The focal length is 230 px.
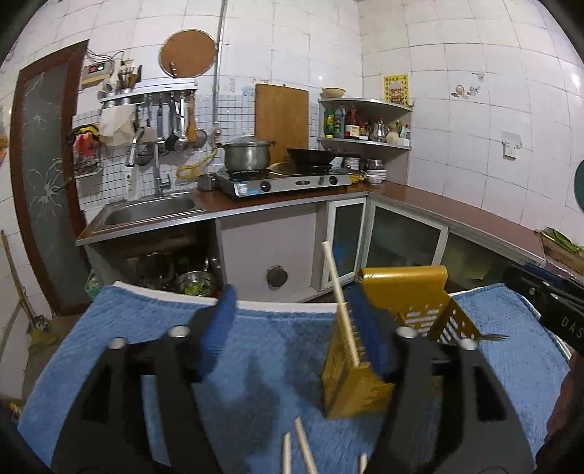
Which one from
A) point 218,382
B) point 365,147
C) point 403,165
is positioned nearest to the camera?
point 218,382

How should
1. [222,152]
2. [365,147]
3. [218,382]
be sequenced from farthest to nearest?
1. [365,147]
2. [222,152]
3. [218,382]

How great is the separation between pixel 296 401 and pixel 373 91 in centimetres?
218.1

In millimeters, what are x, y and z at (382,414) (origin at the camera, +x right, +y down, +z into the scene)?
(109, 219, 187)

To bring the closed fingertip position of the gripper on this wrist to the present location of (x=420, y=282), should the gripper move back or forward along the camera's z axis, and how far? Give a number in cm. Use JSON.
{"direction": "forward", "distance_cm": 7.1}

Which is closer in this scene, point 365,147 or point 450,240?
point 450,240

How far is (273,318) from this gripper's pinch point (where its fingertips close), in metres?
0.251

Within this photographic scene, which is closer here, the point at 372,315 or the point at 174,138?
the point at 372,315

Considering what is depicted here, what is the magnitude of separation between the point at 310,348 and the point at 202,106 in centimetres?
137.8

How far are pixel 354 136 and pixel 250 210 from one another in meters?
1.069

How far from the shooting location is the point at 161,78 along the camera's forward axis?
0.927 meters

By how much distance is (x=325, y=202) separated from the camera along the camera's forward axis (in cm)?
118.4

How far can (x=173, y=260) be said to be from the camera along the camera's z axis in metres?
1.069

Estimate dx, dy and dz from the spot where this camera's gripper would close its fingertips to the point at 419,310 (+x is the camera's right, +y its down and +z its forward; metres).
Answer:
(0.147, 0.055, 0.087)

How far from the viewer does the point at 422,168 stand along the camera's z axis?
1478mm

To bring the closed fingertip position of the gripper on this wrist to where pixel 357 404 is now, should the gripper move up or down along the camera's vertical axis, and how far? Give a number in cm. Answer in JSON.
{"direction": "down", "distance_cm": 13.9}

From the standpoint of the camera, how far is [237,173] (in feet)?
3.721

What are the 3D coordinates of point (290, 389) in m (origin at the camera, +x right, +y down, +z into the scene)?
(-0.002, 0.197, 0.233)

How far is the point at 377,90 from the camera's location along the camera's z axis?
1610mm

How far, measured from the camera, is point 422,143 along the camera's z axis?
1418 millimetres

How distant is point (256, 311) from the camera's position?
1.200 ft

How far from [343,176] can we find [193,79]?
109.5 cm

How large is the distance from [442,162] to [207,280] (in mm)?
1733

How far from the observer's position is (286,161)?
1.541 m

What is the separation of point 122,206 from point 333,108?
1.614 m

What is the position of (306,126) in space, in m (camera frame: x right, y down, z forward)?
(0.111, -0.790, 1.553)

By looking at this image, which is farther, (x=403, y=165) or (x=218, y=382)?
(x=403, y=165)
